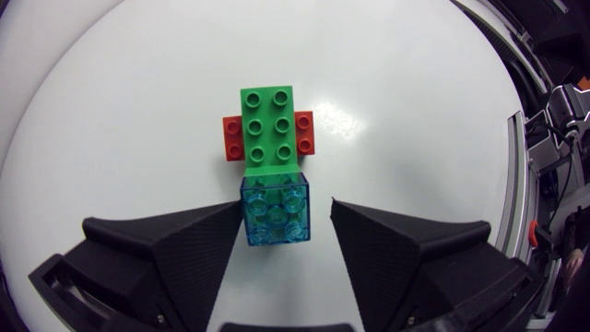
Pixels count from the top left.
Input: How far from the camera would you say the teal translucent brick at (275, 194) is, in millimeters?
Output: The teal translucent brick at (275, 194) sits about 97 mm away.
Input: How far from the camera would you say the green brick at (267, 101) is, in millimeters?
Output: The green brick at (267, 101) sits about 117 mm away.
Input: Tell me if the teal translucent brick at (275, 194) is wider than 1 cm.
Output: Yes.
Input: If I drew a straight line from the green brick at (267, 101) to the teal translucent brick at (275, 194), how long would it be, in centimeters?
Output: It's about 5.2 cm.
